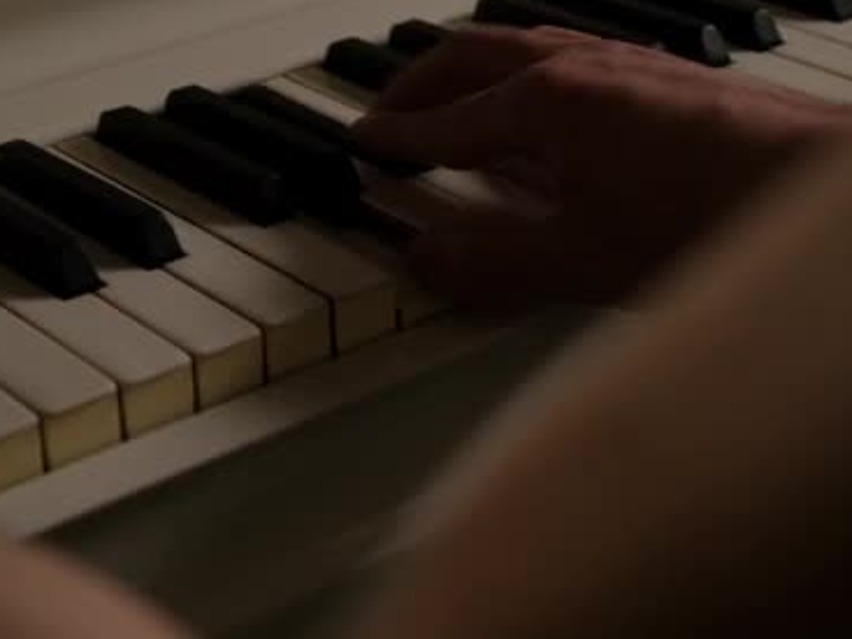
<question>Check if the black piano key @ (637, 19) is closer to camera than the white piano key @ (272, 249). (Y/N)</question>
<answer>N</answer>
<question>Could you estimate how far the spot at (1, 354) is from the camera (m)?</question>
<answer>Estimated at 0.836 metres.</answer>
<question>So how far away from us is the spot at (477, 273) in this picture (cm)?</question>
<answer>Roughly 88.9 centimetres from the viewpoint.</answer>
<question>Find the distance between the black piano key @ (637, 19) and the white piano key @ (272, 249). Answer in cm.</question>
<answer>Estimated: 22.0 centimetres.</answer>
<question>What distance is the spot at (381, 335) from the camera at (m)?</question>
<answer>0.884 metres or so.</answer>
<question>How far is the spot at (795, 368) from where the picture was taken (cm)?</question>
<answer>The camera is 55.6 centimetres from the spot at (795, 368).</answer>
